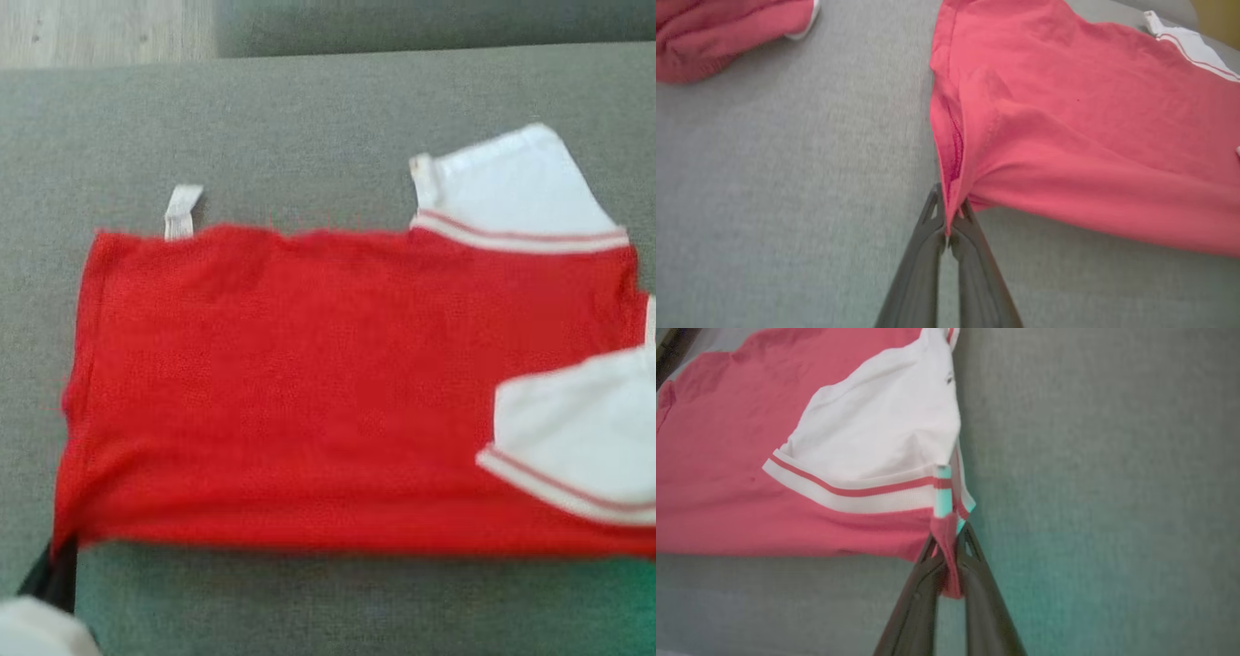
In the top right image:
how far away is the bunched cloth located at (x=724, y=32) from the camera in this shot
0.129 m

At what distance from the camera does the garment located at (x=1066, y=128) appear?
0.157 m

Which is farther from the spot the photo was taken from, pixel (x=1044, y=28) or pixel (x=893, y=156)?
Pixel (x=1044, y=28)

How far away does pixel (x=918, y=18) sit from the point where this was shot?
0.203 m

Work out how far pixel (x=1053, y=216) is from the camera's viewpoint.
0.137 m

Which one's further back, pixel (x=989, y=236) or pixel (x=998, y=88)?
Pixel (x=998, y=88)

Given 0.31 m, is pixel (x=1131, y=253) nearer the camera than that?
Yes

